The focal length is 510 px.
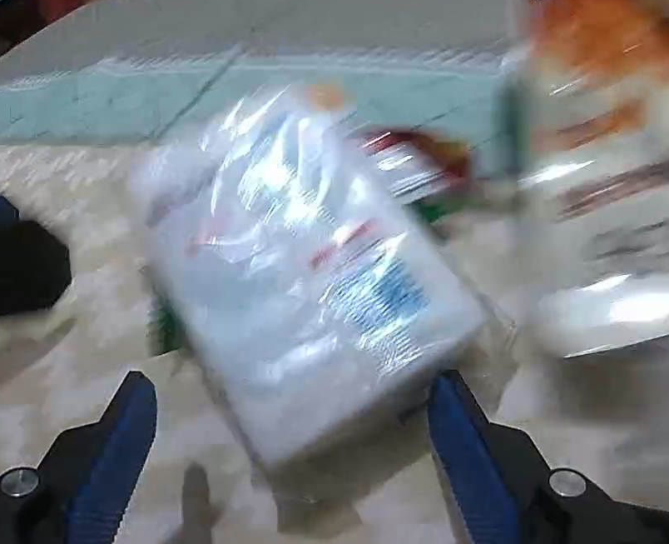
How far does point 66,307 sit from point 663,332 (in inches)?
8.07

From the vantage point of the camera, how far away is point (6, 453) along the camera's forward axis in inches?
6.00

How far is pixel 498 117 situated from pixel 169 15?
322 millimetres

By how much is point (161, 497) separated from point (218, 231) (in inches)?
3.17

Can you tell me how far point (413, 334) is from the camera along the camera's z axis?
11.5cm

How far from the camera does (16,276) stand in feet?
0.254

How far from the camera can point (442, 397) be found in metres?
0.113

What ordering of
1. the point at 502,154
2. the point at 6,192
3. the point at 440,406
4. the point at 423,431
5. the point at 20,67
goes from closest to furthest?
the point at 440,406, the point at 423,431, the point at 502,154, the point at 6,192, the point at 20,67

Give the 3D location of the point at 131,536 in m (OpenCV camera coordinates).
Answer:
(-0.058, 0.079, 0.129)

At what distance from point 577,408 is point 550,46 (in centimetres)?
10.4

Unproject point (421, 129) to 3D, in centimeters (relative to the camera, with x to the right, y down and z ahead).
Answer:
(3.8, -6.1, 21.5)

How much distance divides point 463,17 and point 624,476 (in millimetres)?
270

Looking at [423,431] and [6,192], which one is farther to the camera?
[6,192]

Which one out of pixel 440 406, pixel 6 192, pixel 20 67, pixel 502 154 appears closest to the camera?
pixel 440 406

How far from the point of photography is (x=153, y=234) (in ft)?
0.431

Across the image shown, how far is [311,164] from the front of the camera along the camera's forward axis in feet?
0.441

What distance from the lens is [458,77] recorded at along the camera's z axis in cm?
23.8

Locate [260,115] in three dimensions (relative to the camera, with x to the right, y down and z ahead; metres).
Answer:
(-0.021, -0.045, 0.142)

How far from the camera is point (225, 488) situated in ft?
0.442

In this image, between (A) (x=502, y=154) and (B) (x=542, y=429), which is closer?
(B) (x=542, y=429)

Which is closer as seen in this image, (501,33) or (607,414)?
(607,414)

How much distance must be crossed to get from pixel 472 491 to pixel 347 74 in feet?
0.726

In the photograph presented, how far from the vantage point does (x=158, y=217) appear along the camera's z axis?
0.133 meters
